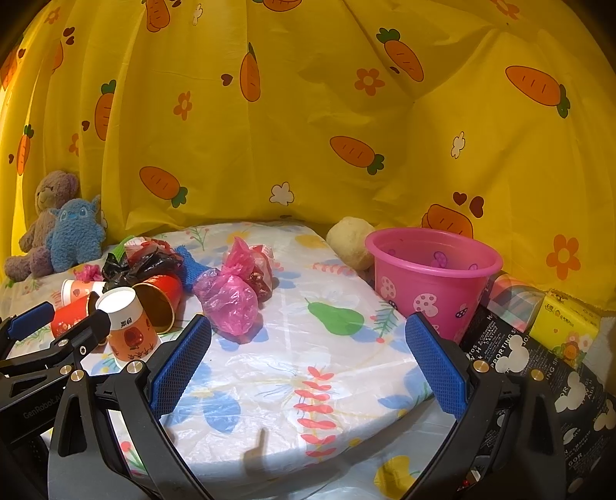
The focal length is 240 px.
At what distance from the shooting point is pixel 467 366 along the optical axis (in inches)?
2.52

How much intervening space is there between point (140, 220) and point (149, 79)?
1.340 ft

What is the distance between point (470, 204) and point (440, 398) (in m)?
0.547

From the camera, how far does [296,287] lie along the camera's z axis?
38.4cm

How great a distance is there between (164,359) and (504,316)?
1.694ft

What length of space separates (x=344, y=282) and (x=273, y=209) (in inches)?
12.04

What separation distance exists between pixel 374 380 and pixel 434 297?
141 millimetres

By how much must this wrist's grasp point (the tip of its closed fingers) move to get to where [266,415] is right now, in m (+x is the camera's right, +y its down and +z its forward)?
(-0.037, 0.108, 0.043)

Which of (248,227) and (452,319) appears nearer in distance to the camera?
(452,319)

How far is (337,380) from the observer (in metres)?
0.212

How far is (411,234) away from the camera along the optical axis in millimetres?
454

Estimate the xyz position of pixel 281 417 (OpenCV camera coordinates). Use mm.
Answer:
(-22, 145, 172)

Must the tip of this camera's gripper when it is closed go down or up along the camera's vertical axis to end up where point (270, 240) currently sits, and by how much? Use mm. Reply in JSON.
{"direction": "up", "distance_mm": 63}

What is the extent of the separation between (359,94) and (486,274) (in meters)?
0.562

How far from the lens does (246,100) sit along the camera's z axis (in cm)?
44.2

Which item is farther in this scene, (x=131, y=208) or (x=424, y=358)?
(x=131, y=208)

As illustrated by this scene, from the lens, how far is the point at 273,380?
21.2cm

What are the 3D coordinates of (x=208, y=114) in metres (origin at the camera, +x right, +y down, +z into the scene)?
(-0.234, -0.331, 0.467)

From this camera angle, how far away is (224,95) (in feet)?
1.430

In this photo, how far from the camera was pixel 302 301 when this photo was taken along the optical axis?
1.134 ft

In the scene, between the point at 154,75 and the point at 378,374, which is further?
the point at 154,75

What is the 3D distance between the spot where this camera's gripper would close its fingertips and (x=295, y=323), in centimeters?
18.0

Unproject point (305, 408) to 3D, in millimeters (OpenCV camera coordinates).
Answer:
(-1, 141, 181)

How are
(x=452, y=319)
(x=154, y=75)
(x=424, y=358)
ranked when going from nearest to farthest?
(x=424, y=358)
(x=452, y=319)
(x=154, y=75)

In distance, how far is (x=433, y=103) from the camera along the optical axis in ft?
1.589

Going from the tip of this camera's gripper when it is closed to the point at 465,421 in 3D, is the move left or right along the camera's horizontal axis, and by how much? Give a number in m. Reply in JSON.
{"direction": "right", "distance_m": 0.042}

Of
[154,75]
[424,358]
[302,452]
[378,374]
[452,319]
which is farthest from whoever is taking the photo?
[154,75]
